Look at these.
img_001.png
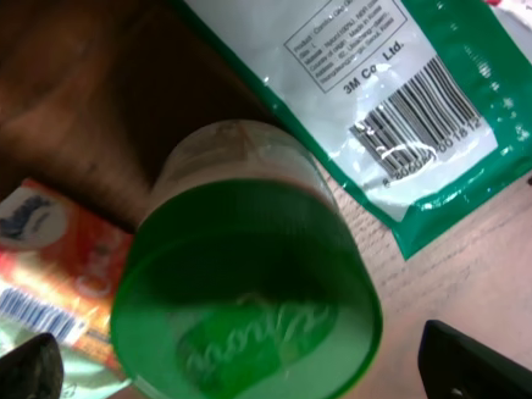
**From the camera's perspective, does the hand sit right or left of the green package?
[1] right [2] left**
2

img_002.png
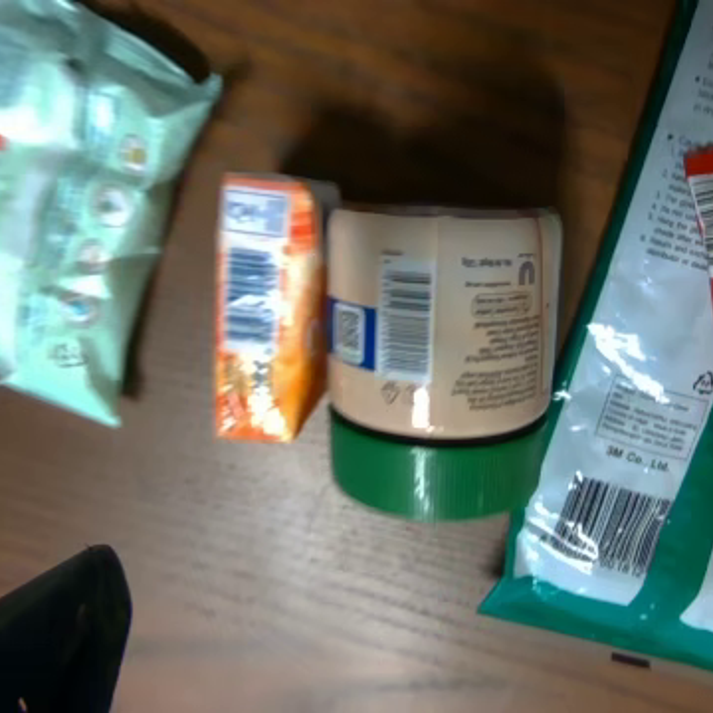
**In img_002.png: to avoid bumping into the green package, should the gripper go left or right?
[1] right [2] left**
1

